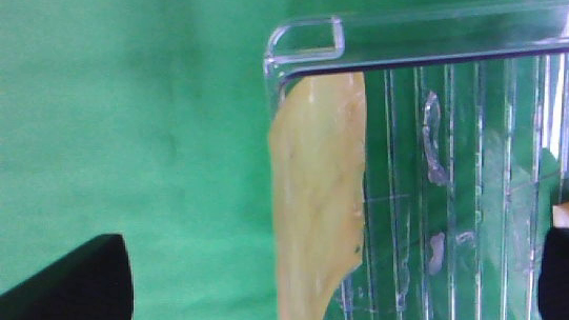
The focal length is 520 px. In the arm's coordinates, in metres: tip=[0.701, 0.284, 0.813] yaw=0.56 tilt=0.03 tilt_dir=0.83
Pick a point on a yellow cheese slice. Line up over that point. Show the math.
Yellow cheese slice: pixel (317, 138)
Where the gripper would land: (327, 176)
Error right in the picture ~ -0.003 m
Error up in the picture ~ 0.012 m
Picture right, in the arm's axes = (cos(yaw), sin(yaw)) = (cos(0.56), sin(0.56)) = (0.847, 0.531)
Picture up, in the arm's axes = (-sin(yaw), cos(yaw)) = (-0.531, 0.847)
Move = error right * picture right + error up * picture up = -0.003 * (0.847, 0.531) + 0.012 * (-0.531, 0.847) = (-0.009, 0.009) m
Target = tip + move = (0.701, 0.284) + (-0.009, 0.009) = (0.692, 0.293) m
Distance to move = sqrt((-0.009)**2 + 0.009**2) = 0.013 m
Lined up already (within 0.02 m)? 0.013 < 0.02, so yes
